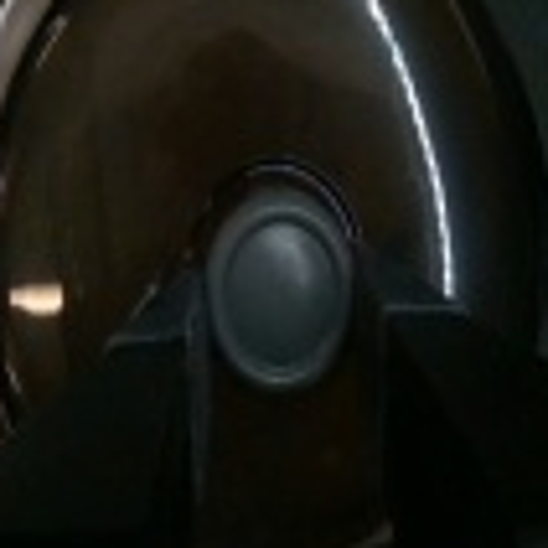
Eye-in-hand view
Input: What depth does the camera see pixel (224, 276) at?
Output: 0.125 metres.
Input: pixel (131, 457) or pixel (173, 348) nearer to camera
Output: Pixel (131, 457).
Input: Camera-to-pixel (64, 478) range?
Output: 0.083 metres.
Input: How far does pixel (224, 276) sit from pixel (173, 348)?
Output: 0.018 metres.
